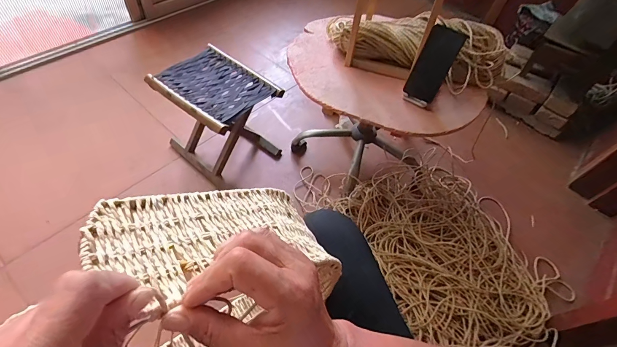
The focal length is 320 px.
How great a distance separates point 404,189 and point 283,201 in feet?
2.48

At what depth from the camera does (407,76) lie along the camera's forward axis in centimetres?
77.8

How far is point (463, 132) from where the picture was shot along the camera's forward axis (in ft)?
3.90

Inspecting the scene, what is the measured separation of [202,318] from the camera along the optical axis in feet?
0.72

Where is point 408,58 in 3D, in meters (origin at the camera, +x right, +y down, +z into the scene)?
(0.253, -0.289, 0.794)

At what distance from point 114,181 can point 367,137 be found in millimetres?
822

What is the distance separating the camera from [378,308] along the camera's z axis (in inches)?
18.51

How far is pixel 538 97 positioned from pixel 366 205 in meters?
0.81

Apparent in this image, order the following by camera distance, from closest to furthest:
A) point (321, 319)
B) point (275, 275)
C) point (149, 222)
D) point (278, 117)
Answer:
1. point (275, 275)
2. point (321, 319)
3. point (149, 222)
4. point (278, 117)

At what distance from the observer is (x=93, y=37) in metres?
1.44

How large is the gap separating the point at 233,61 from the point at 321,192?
49.9 cm

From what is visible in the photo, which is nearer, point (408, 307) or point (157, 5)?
point (408, 307)

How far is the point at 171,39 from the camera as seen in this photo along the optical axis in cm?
149.6

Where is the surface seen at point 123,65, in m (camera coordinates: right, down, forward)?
(-0.792, -0.460, 1.334)

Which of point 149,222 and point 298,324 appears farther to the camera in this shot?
point 149,222

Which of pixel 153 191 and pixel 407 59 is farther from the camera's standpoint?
pixel 153 191

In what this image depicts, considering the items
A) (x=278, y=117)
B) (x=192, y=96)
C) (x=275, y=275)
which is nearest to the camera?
(x=275, y=275)

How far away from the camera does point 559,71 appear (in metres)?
1.14

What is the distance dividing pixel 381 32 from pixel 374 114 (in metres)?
0.22

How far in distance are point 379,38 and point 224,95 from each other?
440 millimetres

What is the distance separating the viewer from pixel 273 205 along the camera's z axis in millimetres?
367

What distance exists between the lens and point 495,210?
108.9 cm

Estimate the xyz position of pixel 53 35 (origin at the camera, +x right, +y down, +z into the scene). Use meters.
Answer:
(-1.110, -0.603, 1.355)
